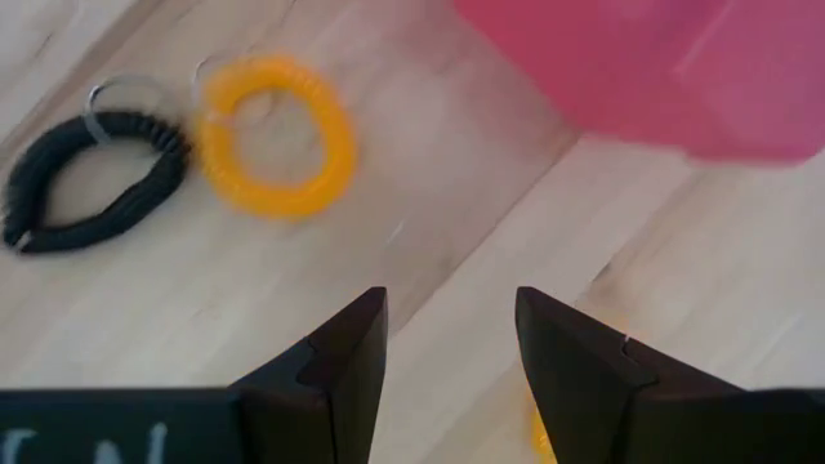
Prompt: Seen from the camera, does reaching the orange keychain at (253, 76) from its right put the hand between the black spring keychain at (32, 237) and the orange keychain at (253, 76)?
Response: no

Prompt: If the orange keychain at (253, 76) were slid straight toward the black spring keychain at (32, 237), would it move right or left across the image?
Response: left

Prompt: Viewing this photo on a small screen that starts at the top and scrolls down, which of the black spring keychain at (32, 237) or the orange keychain at (253, 76) comes into view first?
Response: the orange keychain

